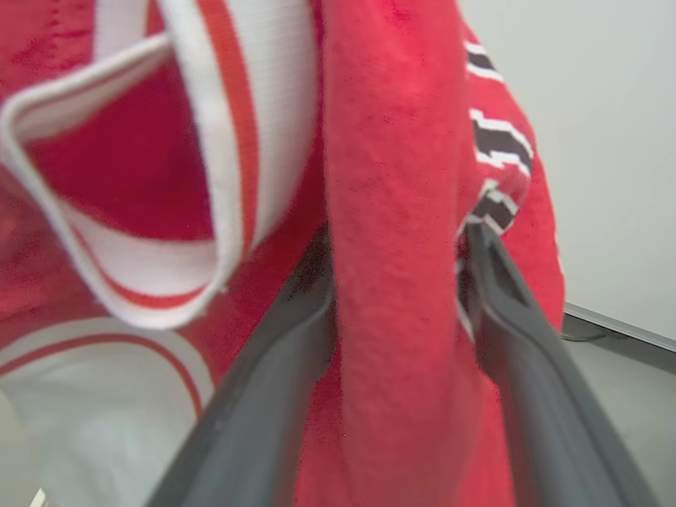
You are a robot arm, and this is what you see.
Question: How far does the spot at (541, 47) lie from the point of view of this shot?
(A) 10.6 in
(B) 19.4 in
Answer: B

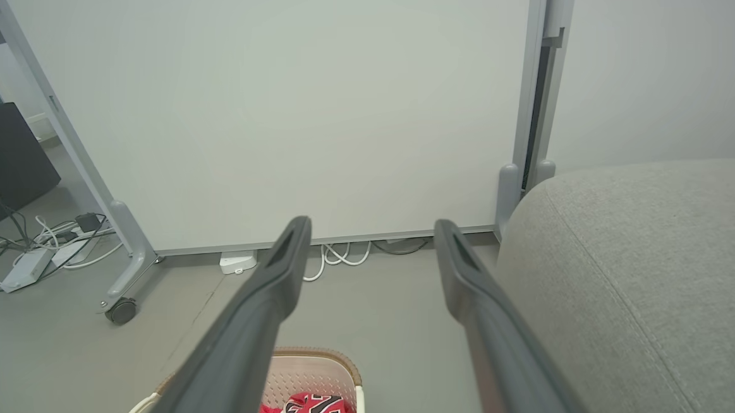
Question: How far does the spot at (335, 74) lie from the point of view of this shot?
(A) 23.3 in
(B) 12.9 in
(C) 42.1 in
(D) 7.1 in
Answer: A

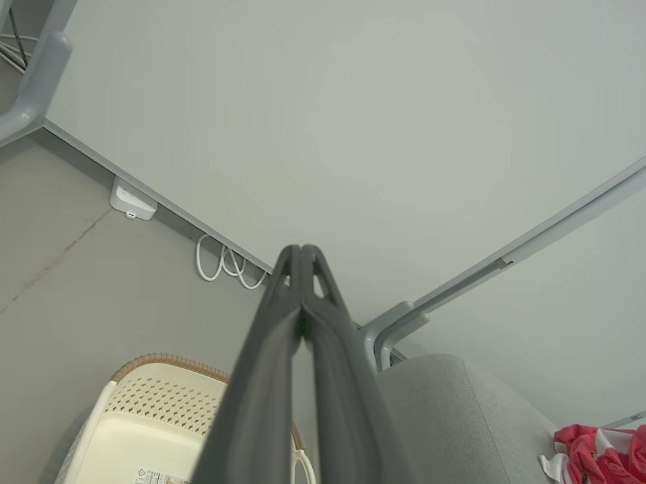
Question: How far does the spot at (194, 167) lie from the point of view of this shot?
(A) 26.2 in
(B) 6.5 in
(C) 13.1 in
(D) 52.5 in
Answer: A

